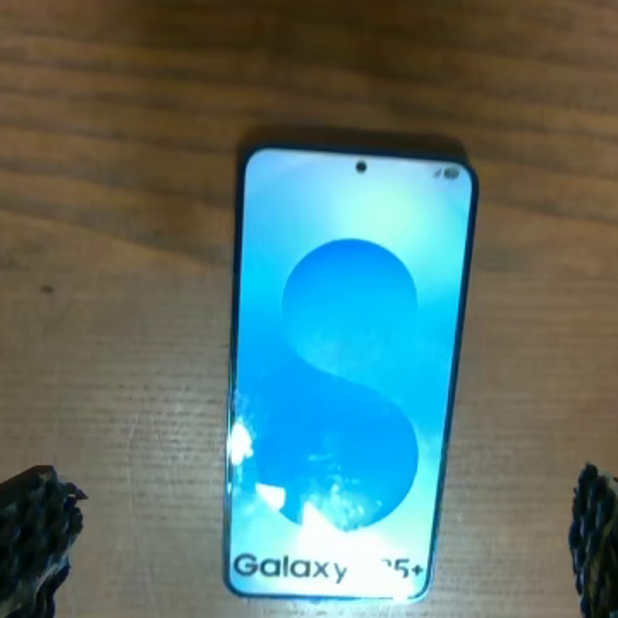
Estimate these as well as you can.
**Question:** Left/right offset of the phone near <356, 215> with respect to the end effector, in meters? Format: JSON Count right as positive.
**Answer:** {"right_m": 0.009}

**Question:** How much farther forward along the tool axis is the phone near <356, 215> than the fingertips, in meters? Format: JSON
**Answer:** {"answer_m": 0.098}

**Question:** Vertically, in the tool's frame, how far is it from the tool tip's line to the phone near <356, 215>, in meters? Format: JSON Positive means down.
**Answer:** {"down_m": -0.022}

